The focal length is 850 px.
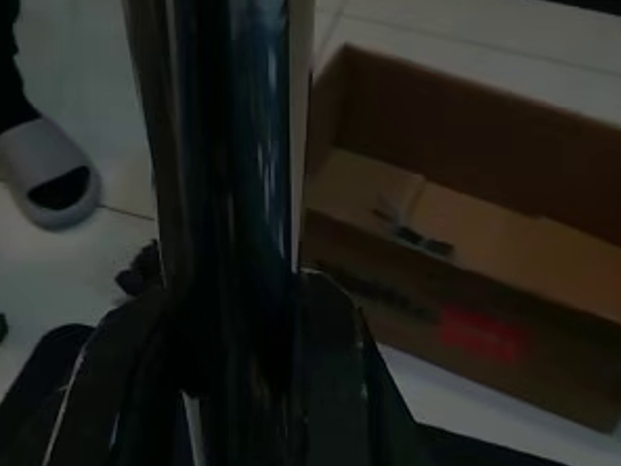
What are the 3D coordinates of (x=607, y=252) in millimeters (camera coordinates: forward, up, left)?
(1005, -23, -355)

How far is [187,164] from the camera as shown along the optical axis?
0.082 metres

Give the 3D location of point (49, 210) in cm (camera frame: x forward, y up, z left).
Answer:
(96.9, 2.6, 30.0)

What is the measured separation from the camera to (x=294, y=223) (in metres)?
0.090

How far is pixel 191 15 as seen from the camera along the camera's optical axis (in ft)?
0.240

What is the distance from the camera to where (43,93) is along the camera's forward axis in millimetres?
1151

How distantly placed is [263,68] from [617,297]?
3.129ft

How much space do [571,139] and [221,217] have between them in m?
0.919

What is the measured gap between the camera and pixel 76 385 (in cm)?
8.3

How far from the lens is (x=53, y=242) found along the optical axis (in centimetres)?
96.8

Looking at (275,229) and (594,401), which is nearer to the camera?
(275,229)

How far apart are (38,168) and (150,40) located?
3.119ft

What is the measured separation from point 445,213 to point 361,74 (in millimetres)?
197

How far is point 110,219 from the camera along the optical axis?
1.000 meters

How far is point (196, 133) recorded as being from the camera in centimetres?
8.0

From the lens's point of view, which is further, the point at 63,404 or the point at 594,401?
the point at 594,401

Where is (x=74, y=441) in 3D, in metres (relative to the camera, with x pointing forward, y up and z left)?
(0.075, -0.018, 0.021)

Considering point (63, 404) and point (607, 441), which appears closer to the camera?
point (63, 404)

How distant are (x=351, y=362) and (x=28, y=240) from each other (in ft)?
3.103

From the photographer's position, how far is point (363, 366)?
0.080 metres

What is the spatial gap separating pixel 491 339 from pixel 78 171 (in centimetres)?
51.8
